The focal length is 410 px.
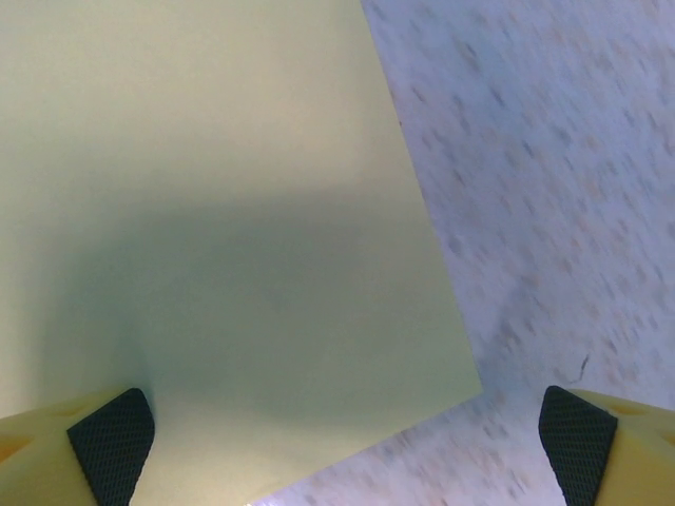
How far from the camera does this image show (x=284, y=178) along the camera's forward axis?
0.097 m

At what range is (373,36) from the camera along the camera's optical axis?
3.95 inches

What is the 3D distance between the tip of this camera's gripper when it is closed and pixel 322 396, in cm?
1.1

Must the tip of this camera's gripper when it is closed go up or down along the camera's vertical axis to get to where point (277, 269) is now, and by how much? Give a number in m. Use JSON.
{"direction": "up", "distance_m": 0.032}

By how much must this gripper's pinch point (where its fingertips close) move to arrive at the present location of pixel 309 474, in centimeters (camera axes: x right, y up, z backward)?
(-0.9, -2.0, -1.0)

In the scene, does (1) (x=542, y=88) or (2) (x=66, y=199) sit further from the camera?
(1) (x=542, y=88)

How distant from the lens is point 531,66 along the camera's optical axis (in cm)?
11.0

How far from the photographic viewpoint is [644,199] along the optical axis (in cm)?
12.1

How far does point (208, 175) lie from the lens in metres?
0.093

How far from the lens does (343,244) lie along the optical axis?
10.1cm

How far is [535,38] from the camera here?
110mm

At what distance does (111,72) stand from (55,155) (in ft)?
0.071

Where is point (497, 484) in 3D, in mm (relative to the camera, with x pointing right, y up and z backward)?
(45, -64, -115)

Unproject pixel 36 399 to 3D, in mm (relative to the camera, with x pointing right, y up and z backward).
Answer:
(-67, -31, -90)

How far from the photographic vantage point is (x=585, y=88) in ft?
0.375

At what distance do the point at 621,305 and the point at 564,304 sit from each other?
0.020 m

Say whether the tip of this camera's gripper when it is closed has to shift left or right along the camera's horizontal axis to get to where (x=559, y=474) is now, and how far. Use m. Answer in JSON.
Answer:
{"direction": "right", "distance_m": 0.045}

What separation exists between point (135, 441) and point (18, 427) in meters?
0.022

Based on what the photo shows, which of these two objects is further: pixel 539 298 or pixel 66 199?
pixel 539 298

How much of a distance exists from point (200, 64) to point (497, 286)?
92 millimetres

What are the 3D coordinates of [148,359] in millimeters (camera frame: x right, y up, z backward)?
(-44, -23, -94)

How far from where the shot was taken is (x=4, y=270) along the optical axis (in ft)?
0.285
